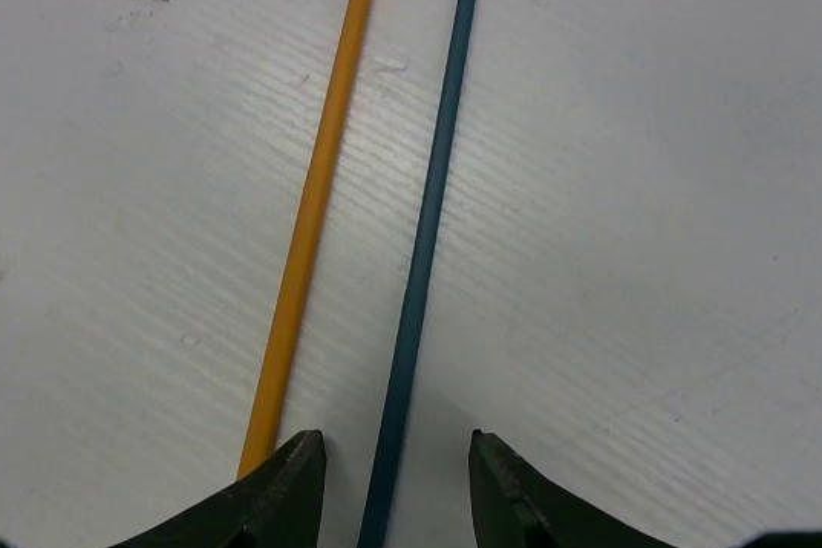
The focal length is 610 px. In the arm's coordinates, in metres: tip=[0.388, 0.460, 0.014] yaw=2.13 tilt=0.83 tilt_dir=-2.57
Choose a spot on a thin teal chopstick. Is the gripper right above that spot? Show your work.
Thin teal chopstick: at (388, 458)
Where the gripper would land: (394, 444)
Offset right in the image ~ -0.001 m
Offset up in the image ~ -0.004 m
Image right, in the arm's axes = (cos(yaw), sin(yaw)) = (cos(2.13), sin(2.13)) = (-0.531, 0.848)
Image up, in the arm's axes = (-sin(yaw), cos(yaw)) = (-0.848, -0.531)
Move = offset right * image right + offset up * image up = -0.001 * (-0.531, 0.848) + (-0.004) * (-0.848, -0.531) = (0.004, 0.001) m
New position = tip + move = (0.388, 0.460) + (0.004, 0.001) = (0.392, 0.461) m
Distance to move = sqrt(0.004**2 + 0.001**2) = 0.004 m
Lined up (within 0.02 m)? 0.004 < 0.02, so yes
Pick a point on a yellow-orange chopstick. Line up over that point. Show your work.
Yellow-orange chopstick: at (293, 297)
Where the gripper would land: (394, 444)
Offset right in the image ~ -0.024 m
Offset up in the image ~ 0.036 m
Image right, in the arm's axes = (cos(yaw), sin(yaw)) = (cos(2.13), sin(2.13)) = (-0.531, 0.848)
Image up, in the arm's axes = (-sin(yaw), cos(yaw)) = (-0.848, -0.531)
Move = offset right * image right + offset up * image up = -0.024 * (-0.531, 0.848) + 0.036 * (-0.848, -0.531) = (-0.018, -0.039) m
New position = tip + move = (0.388, 0.460) + (-0.018, -0.039) = (0.370, 0.421) m
Distance to move = sqrt((-0.018)**2 + (-0.039)**2) = 0.043 m
Lined up to begin with (within 0.02 m)? 0.043 >= 0.02, so no
